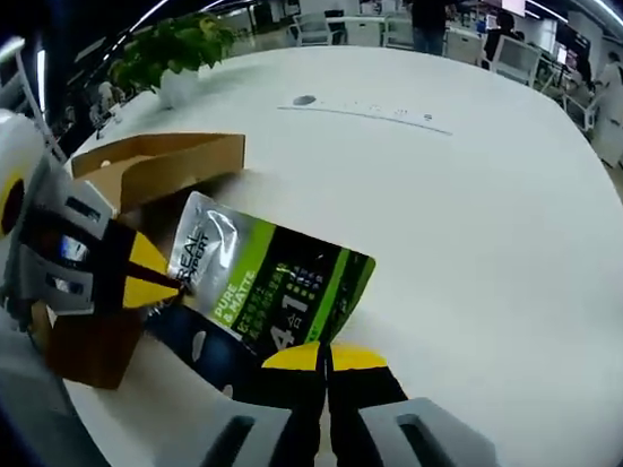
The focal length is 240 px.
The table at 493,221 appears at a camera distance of 18.4 cm.
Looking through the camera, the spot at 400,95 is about 35.8 cm away.
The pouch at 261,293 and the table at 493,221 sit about 21.9 cm from each other.
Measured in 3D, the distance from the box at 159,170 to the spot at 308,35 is 338.4 cm.
